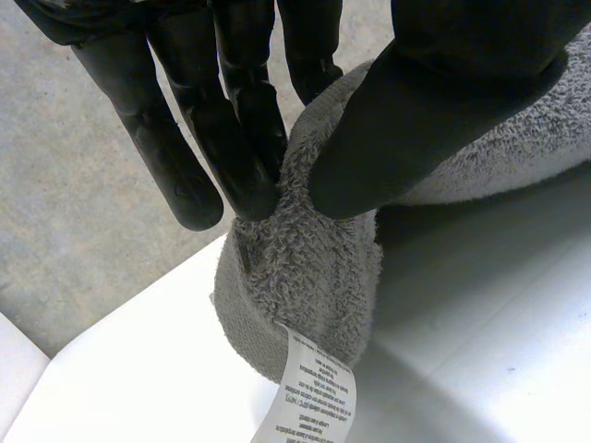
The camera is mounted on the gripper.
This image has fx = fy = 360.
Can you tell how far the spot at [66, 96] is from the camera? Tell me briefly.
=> That's 565 mm.
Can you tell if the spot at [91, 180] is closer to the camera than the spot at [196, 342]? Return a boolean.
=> False
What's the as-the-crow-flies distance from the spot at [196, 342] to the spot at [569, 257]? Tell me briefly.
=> That's roughly 340 mm.
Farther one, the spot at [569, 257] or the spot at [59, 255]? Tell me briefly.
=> My answer is the spot at [59, 255].
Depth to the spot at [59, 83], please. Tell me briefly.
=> It's about 559 mm away.
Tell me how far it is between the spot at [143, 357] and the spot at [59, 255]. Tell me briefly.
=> I get 291 mm.
